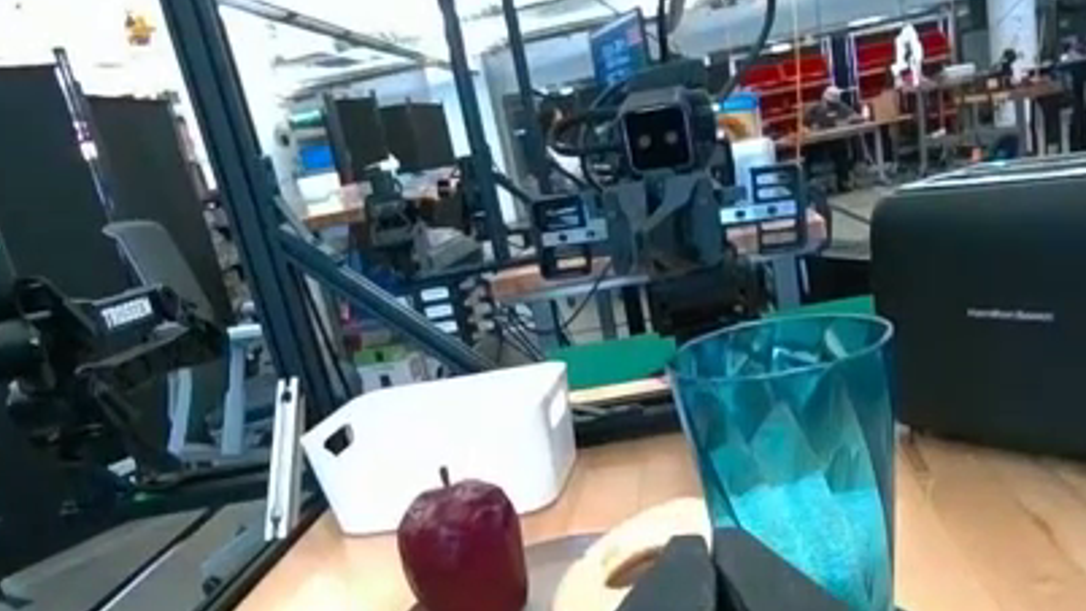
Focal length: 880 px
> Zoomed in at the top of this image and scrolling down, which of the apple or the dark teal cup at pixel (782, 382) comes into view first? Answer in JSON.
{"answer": "the dark teal cup"}
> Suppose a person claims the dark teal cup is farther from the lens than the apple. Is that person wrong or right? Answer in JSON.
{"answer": "wrong"}
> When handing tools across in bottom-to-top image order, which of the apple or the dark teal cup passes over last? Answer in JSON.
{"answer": "the dark teal cup"}
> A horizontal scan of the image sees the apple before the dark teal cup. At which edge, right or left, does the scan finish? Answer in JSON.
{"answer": "right"}
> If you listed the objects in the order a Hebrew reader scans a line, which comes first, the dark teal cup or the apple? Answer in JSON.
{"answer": "the dark teal cup"}
